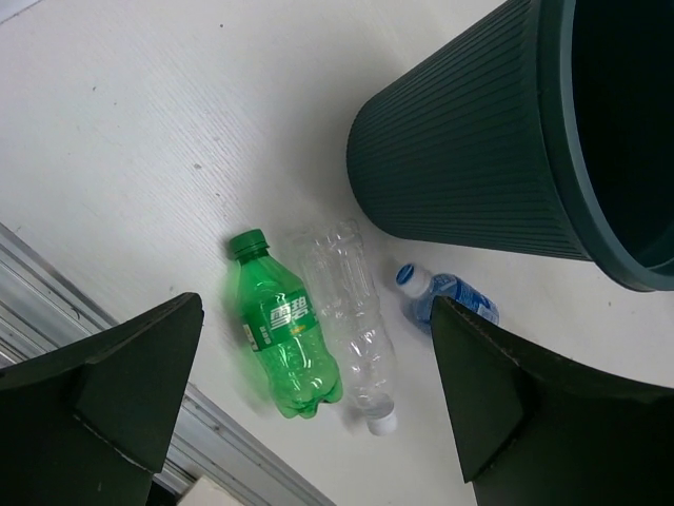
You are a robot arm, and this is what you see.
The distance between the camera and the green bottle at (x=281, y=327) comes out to 32.9 cm.
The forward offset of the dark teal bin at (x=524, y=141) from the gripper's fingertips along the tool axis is 10.1 cm.
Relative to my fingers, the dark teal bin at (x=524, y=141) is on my right.
